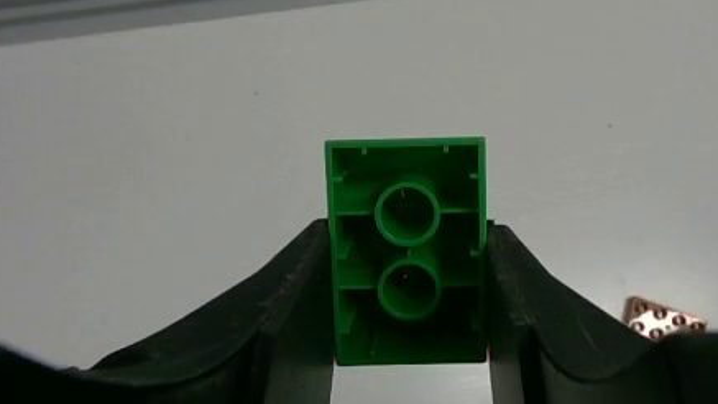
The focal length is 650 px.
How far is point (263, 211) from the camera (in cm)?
51.6
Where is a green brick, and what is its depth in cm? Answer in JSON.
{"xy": [408, 196], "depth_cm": 13.4}
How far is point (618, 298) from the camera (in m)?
0.525
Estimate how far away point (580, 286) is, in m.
0.525
